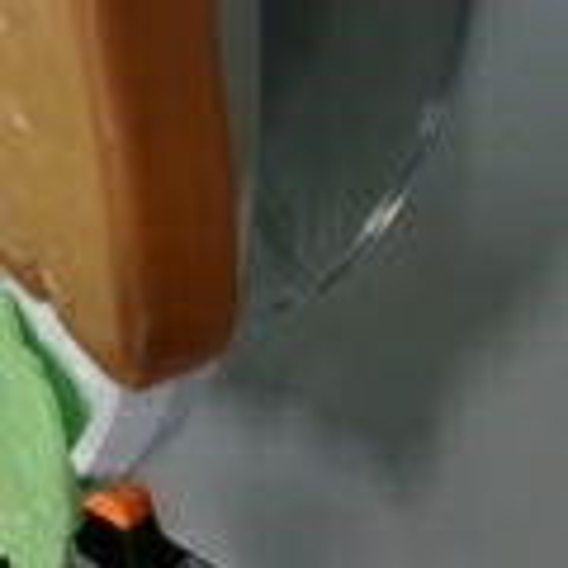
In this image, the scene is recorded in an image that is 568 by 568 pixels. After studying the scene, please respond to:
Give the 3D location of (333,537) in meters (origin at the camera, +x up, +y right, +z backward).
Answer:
(-0.081, 0.009, -0.253)

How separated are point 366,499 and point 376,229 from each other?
9.4 centimetres

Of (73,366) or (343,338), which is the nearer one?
(73,366)

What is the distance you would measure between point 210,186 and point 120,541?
32.5cm

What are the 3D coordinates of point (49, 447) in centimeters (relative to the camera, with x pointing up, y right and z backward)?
(-2.9, -5.3, -15.0)

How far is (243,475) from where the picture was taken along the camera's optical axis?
0.926 feet

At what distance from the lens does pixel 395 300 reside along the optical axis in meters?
0.20

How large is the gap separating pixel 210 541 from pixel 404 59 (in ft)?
0.74

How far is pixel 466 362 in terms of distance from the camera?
192 millimetres

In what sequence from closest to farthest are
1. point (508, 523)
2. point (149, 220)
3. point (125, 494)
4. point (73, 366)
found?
point (149, 220), point (73, 366), point (508, 523), point (125, 494)

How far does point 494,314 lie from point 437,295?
0.02 m

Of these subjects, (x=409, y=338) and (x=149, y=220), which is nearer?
(x=149, y=220)

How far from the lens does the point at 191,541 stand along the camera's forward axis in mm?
326

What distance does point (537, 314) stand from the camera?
0.17 metres

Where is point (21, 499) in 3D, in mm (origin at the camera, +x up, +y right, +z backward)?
(-43, -64, -163)

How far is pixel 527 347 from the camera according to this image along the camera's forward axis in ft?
0.58

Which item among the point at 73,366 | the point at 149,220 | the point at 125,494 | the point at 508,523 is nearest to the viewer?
the point at 149,220

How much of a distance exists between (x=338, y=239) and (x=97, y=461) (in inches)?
3.59

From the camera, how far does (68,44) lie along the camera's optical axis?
0.221 ft

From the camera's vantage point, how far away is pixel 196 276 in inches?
2.91

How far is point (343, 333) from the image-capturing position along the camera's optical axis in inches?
8.70

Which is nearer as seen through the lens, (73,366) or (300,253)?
(73,366)

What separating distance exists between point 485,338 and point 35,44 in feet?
0.46
